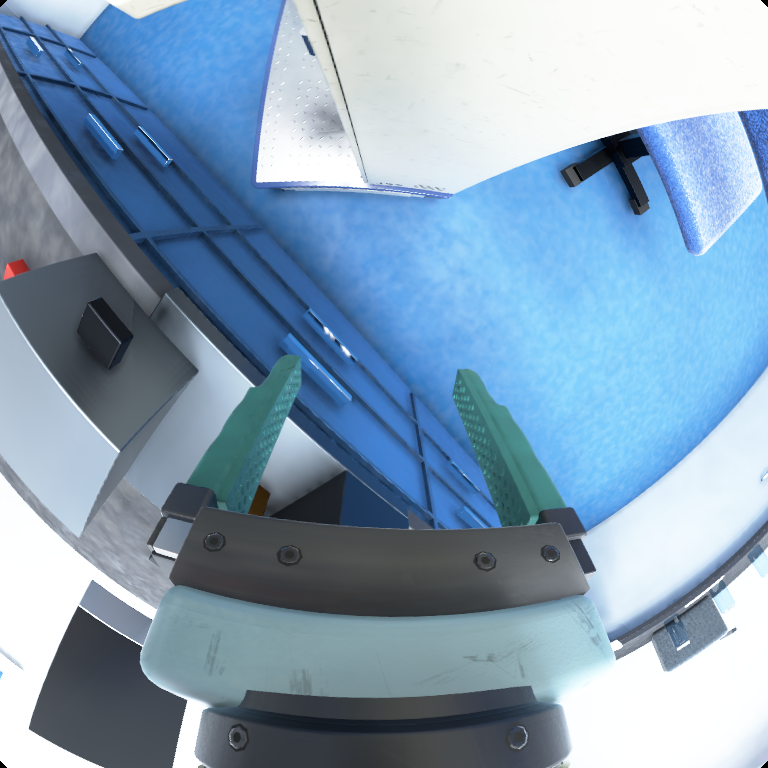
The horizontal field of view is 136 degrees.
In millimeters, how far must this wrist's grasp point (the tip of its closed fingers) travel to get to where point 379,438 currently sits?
588

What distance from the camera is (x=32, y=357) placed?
0.117m

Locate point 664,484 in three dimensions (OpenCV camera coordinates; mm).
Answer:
(1914, 686, 1551)

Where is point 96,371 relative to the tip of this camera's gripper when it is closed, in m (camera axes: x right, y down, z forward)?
(-0.190, -0.004, -0.011)

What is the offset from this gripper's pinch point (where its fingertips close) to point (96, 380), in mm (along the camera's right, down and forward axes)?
(-187, 2, -14)

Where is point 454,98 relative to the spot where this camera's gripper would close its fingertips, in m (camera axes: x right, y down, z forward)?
(0.062, -0.235, 0.025)

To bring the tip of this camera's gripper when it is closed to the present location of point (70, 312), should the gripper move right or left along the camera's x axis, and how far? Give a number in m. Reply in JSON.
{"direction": "left", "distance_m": 0.225}

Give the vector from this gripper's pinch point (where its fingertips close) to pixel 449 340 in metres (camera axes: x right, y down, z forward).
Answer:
(0.244, -0.156, 1.003)

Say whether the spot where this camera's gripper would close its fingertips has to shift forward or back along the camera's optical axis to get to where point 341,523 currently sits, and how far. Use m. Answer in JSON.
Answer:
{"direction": "forward", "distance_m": 0.074}

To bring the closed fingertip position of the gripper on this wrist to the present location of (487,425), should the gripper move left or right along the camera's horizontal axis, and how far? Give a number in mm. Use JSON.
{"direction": "right", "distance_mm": 42}

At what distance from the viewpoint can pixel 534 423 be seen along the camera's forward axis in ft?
4.423

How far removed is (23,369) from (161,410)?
117mm

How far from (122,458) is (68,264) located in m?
0.167

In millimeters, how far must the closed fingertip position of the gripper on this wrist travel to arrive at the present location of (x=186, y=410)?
216

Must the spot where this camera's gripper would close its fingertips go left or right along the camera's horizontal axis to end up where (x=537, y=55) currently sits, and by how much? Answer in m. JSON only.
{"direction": "right", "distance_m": 0.092}

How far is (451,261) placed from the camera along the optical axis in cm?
104.0

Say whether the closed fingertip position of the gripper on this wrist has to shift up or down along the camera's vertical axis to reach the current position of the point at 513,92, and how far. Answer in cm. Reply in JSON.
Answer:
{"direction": "up", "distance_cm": 21.4}

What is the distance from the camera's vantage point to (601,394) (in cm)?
128.7

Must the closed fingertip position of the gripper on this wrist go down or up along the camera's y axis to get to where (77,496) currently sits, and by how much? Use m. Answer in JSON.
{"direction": "down", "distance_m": 0.099}

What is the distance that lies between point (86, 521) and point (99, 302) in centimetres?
20.8
